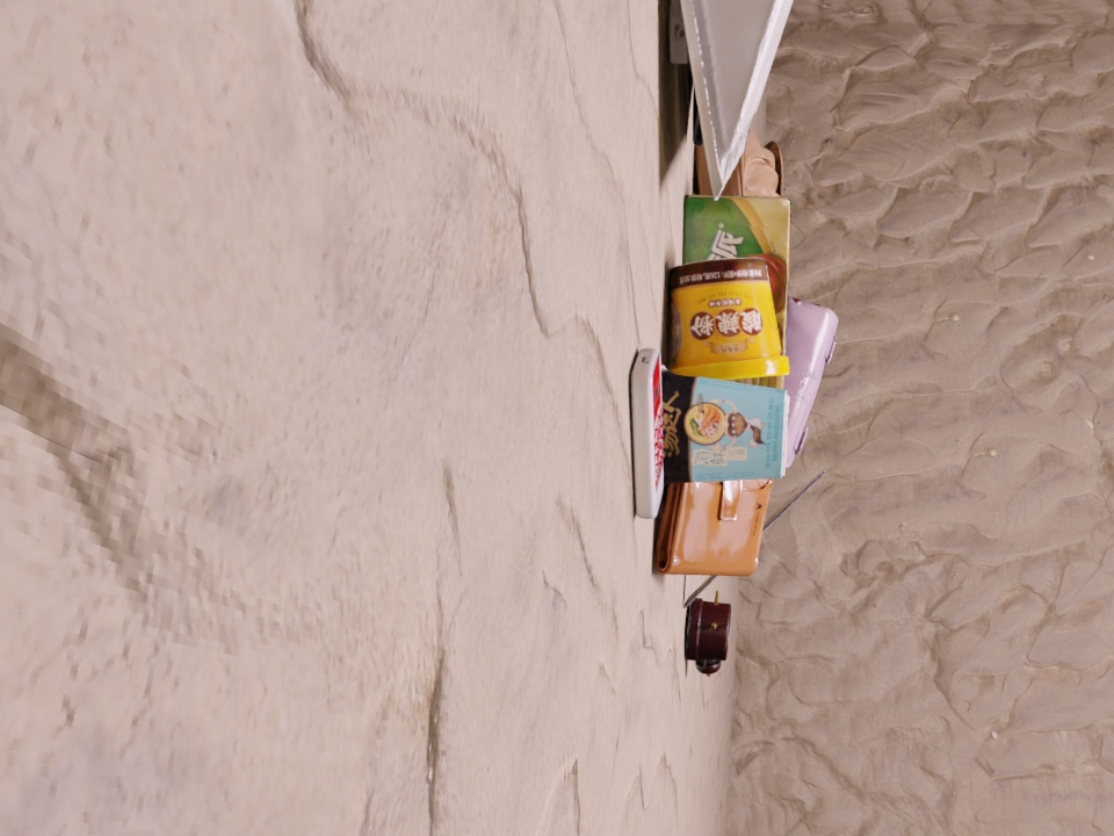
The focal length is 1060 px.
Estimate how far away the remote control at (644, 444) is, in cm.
84.8
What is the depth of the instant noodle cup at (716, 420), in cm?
94.5
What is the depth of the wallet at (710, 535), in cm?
104.1
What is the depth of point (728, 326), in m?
0.97
